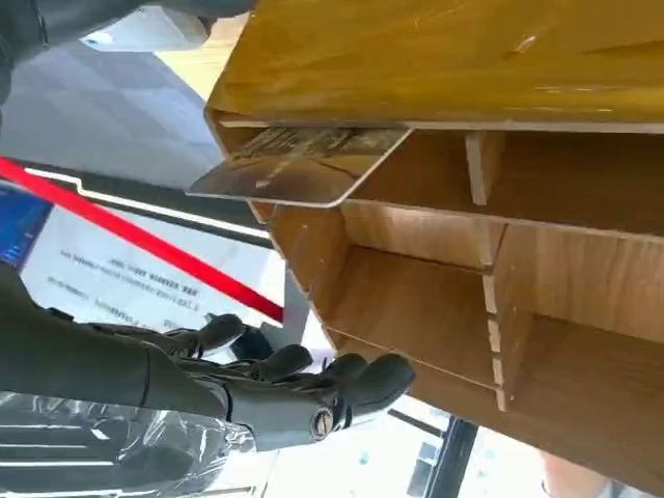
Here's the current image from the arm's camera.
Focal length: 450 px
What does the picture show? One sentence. A dark robotic hand is beside a wooden shelf with several compartments, with a picture card sticking out of one of them.
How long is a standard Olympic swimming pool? An Olympic swimming pool is 50 metres long.
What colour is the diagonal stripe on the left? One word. Red
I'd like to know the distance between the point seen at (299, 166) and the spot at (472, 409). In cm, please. 16.3
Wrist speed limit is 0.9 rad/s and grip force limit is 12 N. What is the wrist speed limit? 0.9 rad/s
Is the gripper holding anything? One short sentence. No, the hand in view is open and doesn't appear to be holding anything.
